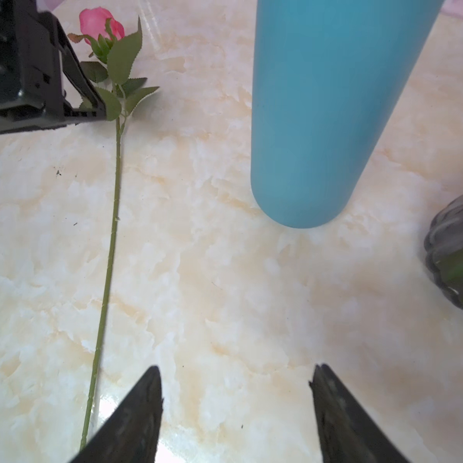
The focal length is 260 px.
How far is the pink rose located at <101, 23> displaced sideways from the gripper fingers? Left by 16.7 centimeters.
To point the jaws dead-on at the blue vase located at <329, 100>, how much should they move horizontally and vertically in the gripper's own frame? Right by 4.7 centimeters, up by 8.4 centimeters.
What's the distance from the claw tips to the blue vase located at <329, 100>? 12.4 centimeters.
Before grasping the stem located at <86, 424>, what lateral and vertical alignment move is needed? Left by 12.5 centimeters, down by 14.8 centimeters.
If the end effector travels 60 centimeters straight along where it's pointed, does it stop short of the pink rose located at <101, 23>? No.
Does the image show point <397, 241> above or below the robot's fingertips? Above.
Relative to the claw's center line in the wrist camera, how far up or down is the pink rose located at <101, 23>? Up by 16.2 centimeters.
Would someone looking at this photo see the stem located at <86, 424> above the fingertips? No.
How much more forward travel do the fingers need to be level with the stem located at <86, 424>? 6.7 centimeters.
